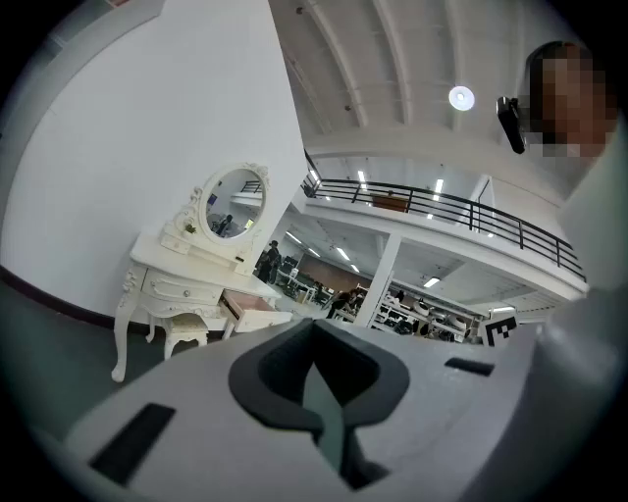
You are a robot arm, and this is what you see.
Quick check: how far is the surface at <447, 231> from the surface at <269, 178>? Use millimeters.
2831mm
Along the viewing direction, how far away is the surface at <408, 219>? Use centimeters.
244.3cm
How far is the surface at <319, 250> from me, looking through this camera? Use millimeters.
5768mm
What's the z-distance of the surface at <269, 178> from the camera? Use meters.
1.123m
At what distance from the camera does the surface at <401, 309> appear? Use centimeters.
213.3cm
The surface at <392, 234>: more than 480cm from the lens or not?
No
